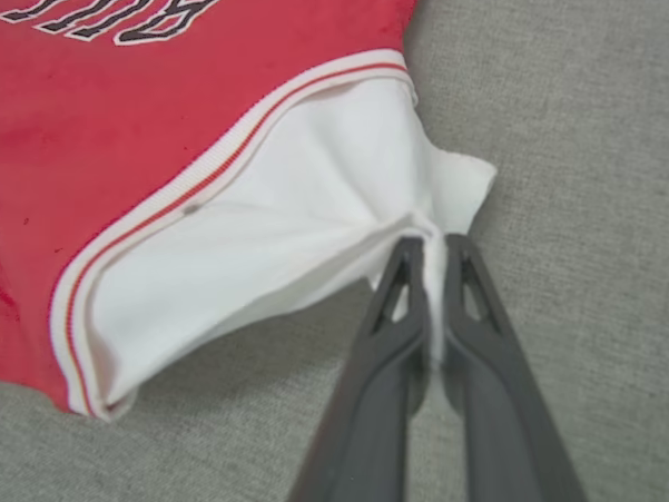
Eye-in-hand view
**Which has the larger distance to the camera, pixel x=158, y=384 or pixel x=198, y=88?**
Pixel x=198, y=88

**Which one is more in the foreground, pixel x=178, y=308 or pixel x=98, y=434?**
Pixel x=178, y=308

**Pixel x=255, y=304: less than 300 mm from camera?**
Yep

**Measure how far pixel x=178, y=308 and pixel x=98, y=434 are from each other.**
Roughly 59 mm

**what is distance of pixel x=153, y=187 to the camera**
Roughly 194 mm

